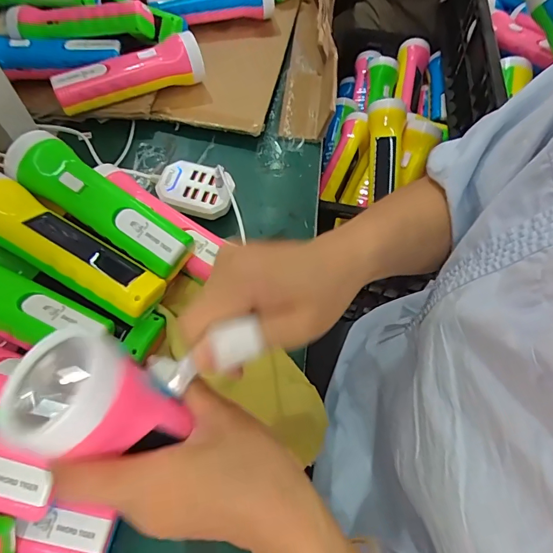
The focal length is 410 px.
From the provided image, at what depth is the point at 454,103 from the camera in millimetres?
604

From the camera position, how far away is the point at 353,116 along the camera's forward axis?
61.3 cm

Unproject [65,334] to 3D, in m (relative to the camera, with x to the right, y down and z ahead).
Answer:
(-0.096, 0.026, 0.188)

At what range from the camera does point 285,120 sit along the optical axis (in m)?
0.48

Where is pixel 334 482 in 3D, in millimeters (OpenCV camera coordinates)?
(58, 206, 413)

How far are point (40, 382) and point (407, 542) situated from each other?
278mm

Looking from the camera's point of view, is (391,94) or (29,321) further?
(391,94)

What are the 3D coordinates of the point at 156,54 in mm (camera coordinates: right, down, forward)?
(-133, -247, 458)

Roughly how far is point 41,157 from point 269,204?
0.21 m

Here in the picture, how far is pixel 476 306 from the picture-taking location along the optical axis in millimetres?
234

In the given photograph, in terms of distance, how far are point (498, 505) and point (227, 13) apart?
59.4 cm

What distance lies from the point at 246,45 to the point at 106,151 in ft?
0.79

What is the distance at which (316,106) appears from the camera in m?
0.49

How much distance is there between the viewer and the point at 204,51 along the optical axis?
538mm

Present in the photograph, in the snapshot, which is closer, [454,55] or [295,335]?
[295,335]

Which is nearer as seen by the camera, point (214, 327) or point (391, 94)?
point (214, 327)

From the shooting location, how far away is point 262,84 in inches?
22.48

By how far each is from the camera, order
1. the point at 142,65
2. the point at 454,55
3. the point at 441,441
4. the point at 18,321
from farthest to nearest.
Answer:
the point at 454,55 → the point at 142,65 → the point at 18,321 → the point at 441,441

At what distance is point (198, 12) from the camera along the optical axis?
0.53 m

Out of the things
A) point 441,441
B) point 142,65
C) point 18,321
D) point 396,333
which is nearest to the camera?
point 441,441

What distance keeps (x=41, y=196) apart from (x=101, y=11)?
0.867ft

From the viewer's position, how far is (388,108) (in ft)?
1.84

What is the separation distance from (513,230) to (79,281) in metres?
0.30
